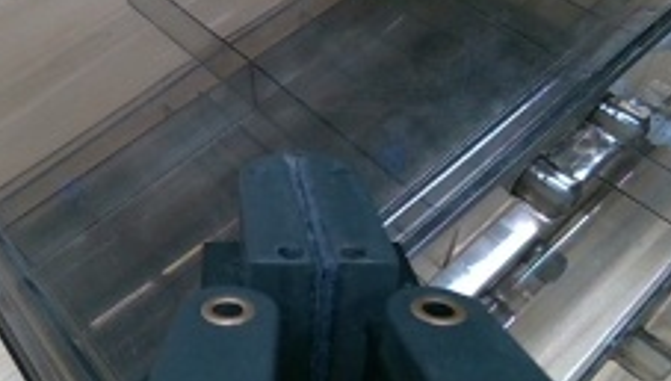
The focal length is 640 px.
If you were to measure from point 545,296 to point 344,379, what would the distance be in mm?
157

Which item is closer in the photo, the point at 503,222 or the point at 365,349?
the point at 365,349

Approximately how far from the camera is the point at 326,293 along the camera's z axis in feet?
0.265

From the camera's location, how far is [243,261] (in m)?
0.083

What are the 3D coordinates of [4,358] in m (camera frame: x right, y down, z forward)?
(-0.112, 0.058, 0.204)

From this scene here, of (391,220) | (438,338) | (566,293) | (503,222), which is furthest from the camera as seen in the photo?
(566,293)

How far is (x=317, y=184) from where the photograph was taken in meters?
0.098

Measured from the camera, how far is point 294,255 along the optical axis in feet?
0.268

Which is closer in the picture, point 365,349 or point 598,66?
point 365,349

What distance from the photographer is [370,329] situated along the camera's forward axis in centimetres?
8.1

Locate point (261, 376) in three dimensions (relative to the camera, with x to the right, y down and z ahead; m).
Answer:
(-0.007, 0.018, 0.061)

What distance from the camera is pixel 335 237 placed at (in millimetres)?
85

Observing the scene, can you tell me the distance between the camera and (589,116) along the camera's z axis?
15.1 centimetres

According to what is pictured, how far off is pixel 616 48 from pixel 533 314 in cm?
10.5

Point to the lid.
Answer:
[193, 51]

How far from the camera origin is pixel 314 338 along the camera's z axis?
0.082m

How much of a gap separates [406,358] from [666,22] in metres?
0.115

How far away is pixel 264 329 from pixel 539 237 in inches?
3.53
